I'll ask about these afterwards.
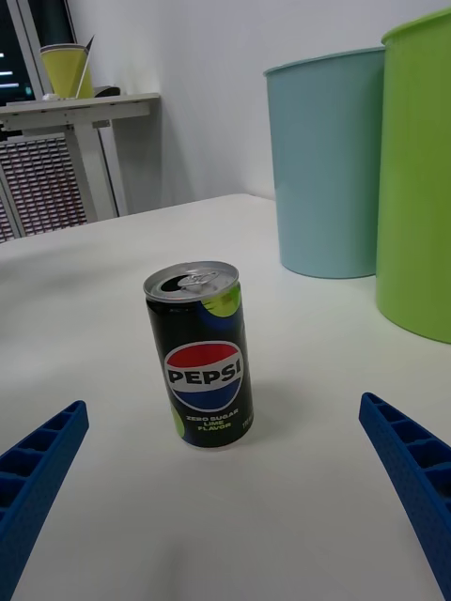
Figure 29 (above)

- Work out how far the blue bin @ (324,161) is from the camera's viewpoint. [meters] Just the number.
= 0.367
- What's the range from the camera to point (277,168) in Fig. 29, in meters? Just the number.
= 0.417
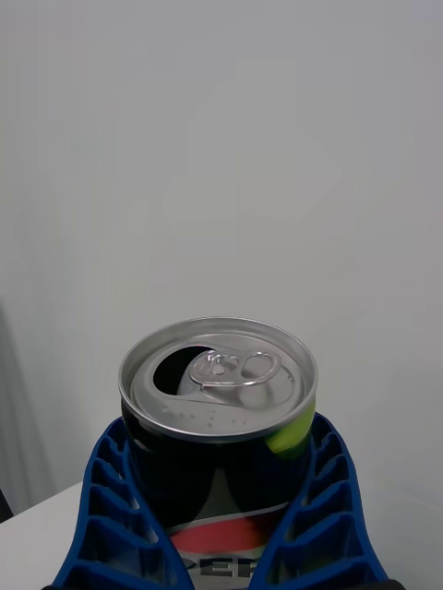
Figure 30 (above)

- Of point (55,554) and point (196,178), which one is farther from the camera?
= point (55,554)
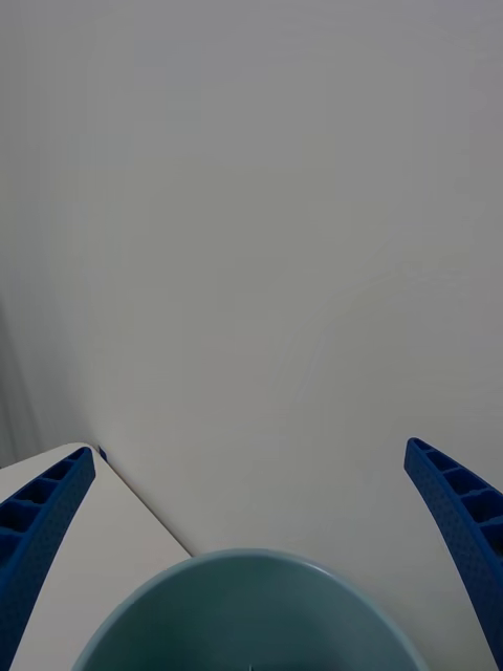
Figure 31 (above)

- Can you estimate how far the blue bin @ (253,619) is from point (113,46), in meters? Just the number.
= 0.507
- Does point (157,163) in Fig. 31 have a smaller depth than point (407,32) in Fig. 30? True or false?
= False
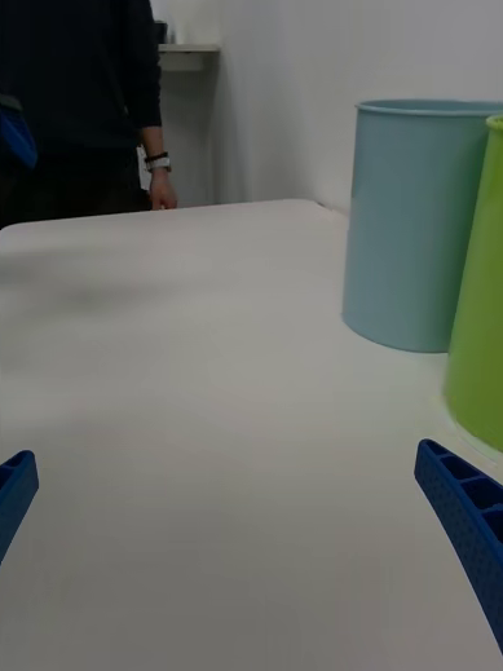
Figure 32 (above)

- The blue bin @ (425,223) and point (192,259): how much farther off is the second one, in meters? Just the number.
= 0.288
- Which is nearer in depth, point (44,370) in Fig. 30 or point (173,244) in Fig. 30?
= point (173,244) in Fig. 30
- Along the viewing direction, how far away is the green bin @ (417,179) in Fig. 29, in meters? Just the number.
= 0.263
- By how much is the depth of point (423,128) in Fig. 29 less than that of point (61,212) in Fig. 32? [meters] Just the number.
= 0.831
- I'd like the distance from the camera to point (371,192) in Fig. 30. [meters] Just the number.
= 0.253
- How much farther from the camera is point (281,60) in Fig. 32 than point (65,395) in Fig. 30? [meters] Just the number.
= 0.278
